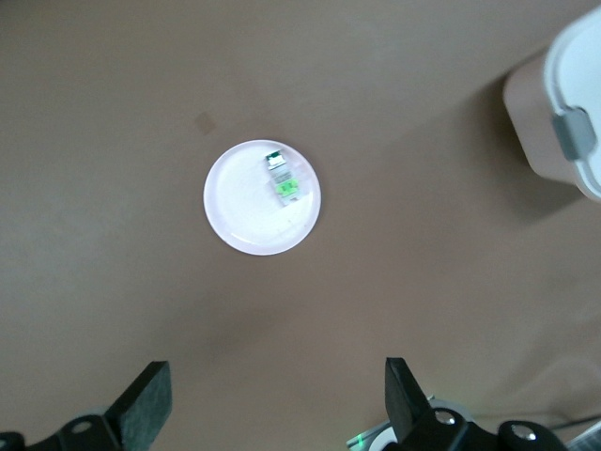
[request] Ignoring left-right and up-down, how far ahead of the fingers along the gripper's pointing direction is the white plate at 254,221, in cm?
[reply] 44.3 cm
[request] Checking: how far is the white-and-green component at 282,178 from my camera right now, in cm?
[reply] 56.4 cm
[request] Q: in the gripper's own frame, how should the end effector translate to align with the white plate at 254,221, in cm?
[reply] 7.1 cm left and 3.7 cm up
[request] Relative to the claw's center line in the wrist camera, how far up or down is the white-and-green component at 282,178, in cm?
[reply] 10.6 cm up
